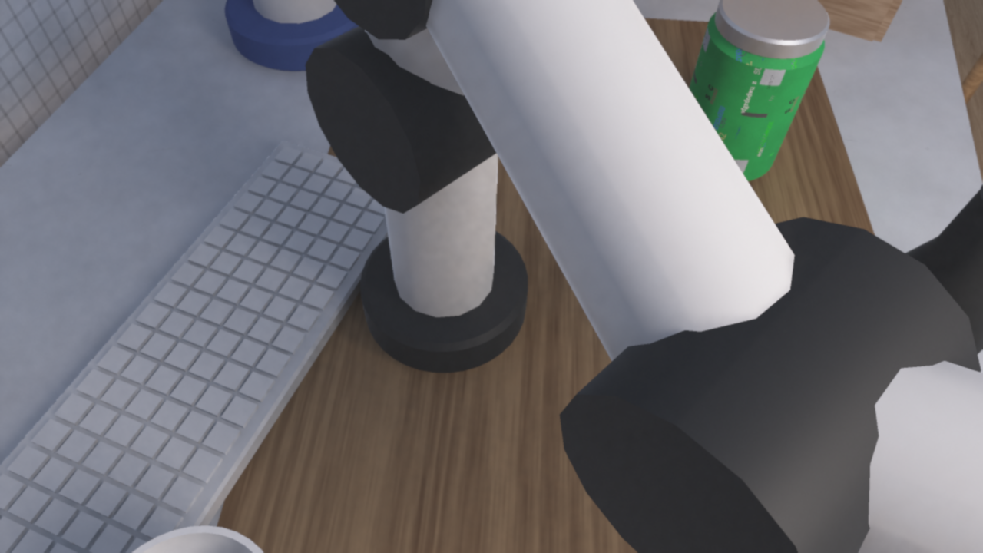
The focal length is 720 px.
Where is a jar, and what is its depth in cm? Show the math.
Pixel: (757, 74)
Opposite edges: (699, 53), (801, 99)
Size in the image = √((801 - 699)² + (99 - 53)²) = 112 px
Real size ≈ 8.2 cm
Distance = focal length · real size / size in the image = 720 · 8.2 / 112 = 52.7 cm
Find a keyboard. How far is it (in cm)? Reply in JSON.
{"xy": [196, 367], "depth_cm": 46.4}
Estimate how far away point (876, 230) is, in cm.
57.2
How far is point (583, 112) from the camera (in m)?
0.219
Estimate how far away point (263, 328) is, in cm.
48.4
